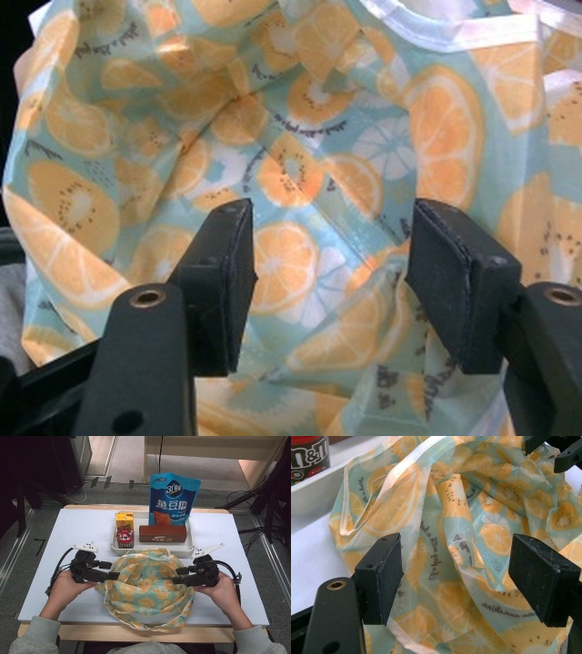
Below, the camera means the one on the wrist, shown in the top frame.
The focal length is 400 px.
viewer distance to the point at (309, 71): 22 cm
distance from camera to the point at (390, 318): 10 cm
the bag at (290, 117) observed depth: 24 cm
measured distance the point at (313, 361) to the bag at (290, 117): 16 cm
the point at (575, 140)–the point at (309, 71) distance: 15 cm
